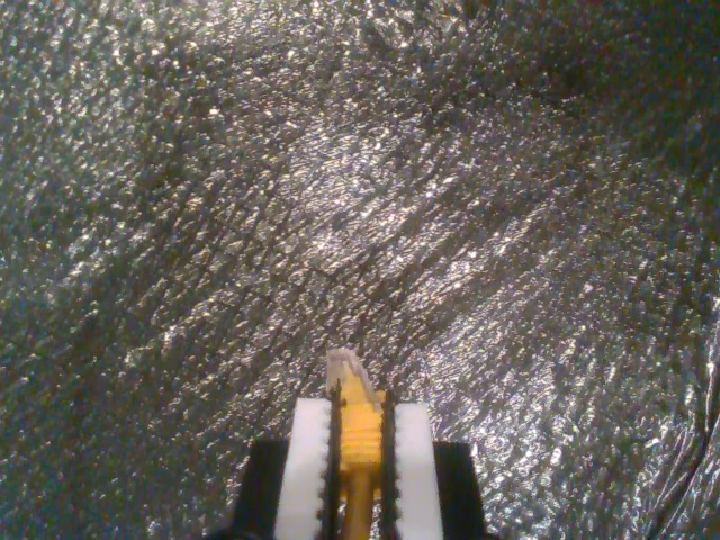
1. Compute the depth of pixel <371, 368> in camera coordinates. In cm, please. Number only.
26.6
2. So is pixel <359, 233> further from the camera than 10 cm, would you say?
Yes.
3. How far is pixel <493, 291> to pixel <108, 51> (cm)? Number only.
16.6
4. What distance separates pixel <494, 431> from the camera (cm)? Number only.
27.3
